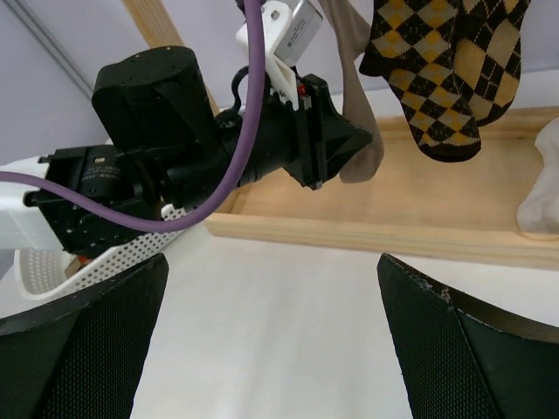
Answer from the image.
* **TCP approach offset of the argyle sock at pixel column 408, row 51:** 25 cm
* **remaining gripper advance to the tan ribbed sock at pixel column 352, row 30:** 26 cm
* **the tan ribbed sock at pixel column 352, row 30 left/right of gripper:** Right
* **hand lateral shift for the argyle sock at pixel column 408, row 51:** Right by 13 cm
